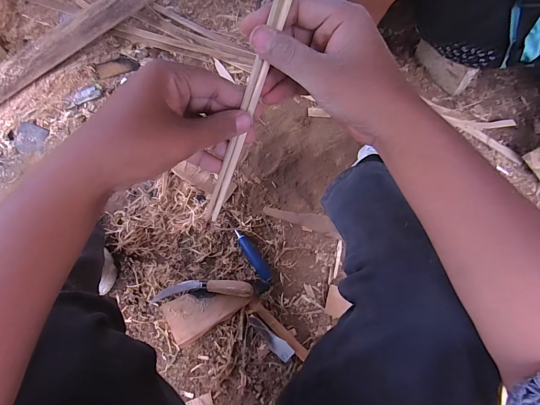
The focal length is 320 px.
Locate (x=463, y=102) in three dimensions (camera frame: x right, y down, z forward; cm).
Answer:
(52.5, -27.7, 91.1)

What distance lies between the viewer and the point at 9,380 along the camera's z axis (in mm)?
198

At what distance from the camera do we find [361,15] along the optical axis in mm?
227

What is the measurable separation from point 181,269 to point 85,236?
46.9 cm

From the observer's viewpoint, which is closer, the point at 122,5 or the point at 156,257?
the point at 156,257

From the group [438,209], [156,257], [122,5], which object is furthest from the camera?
[122,5]

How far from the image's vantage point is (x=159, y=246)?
0.687m

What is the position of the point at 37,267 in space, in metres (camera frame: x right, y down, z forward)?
(-0.150, 0.041, 0.192)

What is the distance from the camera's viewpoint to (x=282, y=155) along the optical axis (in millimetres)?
805

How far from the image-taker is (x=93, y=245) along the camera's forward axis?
0.446m

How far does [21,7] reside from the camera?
89.9 centimetres

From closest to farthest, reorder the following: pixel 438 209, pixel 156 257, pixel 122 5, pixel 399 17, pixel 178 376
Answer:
pixel 438 209
pixel 178 376
pixel 156 257
pixel 122 5
pixel 399 17

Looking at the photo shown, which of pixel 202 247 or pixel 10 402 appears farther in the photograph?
pixel 202 247

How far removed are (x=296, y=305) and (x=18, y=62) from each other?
1017 millimetres

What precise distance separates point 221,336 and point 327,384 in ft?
1.002

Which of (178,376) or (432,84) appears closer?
(178,376)

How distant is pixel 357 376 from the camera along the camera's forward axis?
0.339 meters

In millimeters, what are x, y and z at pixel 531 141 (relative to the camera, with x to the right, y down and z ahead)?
(676, -163, 888)

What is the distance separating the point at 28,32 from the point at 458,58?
1180 millimetres

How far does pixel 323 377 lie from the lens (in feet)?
1.228

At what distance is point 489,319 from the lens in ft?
0.855

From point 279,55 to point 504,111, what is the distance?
93.9 centimetres

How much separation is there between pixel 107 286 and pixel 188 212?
0.223 meters
